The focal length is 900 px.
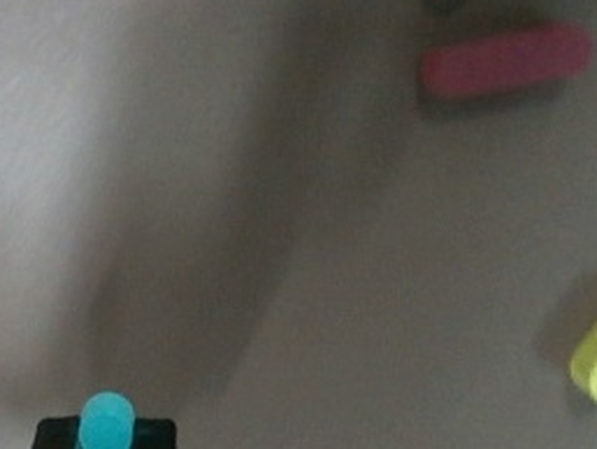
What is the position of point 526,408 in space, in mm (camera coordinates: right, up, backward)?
(43, -35, -186)

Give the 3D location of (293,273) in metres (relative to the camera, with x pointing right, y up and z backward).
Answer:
(-0.001, -0.009, -0.170)

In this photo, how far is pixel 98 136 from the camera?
157mm

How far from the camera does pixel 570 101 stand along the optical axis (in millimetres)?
173

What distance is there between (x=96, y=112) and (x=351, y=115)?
0.046 meters

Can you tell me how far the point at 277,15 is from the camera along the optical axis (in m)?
0.158

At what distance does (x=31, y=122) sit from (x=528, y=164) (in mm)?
91

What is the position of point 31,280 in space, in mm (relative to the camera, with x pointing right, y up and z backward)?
(-49, -10, -160)

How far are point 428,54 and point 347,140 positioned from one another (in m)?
0.021

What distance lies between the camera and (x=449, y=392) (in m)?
0.182

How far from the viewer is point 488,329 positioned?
0.180m

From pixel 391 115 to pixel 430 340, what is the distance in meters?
0.044

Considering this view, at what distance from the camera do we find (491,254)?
0.580 ft

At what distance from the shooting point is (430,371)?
18.0 cm

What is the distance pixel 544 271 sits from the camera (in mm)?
180

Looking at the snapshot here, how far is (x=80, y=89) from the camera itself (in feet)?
0.505

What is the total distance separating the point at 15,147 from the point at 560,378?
113mm
